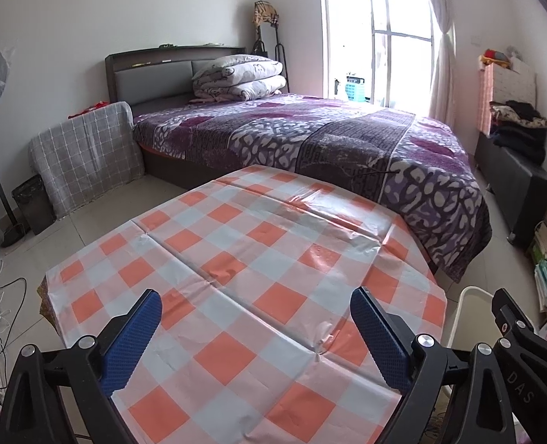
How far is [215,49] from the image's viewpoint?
6.072ft

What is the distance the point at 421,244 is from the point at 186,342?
0.59 metres

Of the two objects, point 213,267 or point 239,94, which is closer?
point 213,267

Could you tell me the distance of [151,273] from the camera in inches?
14.19

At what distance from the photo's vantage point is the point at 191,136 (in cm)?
94.5

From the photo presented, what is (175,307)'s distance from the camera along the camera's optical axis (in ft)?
1.02

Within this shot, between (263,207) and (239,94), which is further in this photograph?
(239,94)

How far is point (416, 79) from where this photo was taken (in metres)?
1.84

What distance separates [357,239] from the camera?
42.3 cm

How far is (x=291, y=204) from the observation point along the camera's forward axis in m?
0.52

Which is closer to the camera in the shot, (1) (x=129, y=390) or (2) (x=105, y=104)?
(1) (x=129, y=390)

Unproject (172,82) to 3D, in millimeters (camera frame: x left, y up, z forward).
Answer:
(808, 1160, 1622)

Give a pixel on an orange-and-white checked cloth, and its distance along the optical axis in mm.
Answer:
(245,264), 385 mm

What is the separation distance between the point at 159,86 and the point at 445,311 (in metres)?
2.10

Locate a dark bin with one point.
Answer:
(34, 205)

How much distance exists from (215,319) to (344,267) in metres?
0.21

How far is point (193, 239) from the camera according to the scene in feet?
1.43

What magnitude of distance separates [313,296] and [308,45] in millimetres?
2871

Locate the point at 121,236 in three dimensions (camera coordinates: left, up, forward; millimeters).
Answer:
(321, -30, 437)
